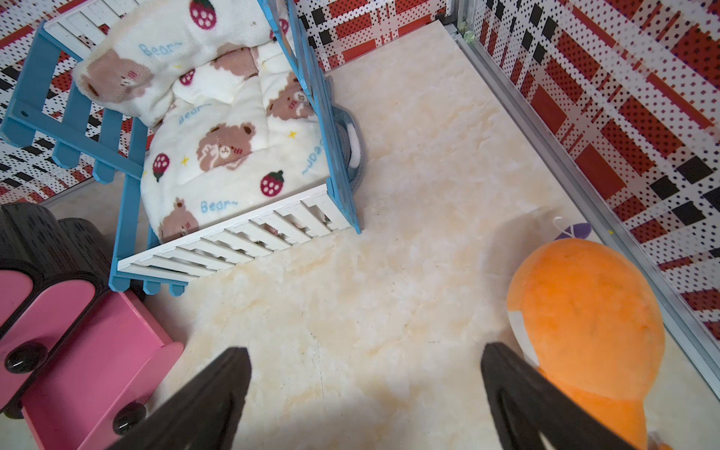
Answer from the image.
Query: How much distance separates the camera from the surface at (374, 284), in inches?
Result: 13 inches
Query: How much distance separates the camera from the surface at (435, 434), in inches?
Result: 10 inches
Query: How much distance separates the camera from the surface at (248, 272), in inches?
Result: 15 inches
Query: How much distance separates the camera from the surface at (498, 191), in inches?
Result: 13 inches
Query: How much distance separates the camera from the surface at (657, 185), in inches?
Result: 11 inches
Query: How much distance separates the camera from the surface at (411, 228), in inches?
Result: 14 inches
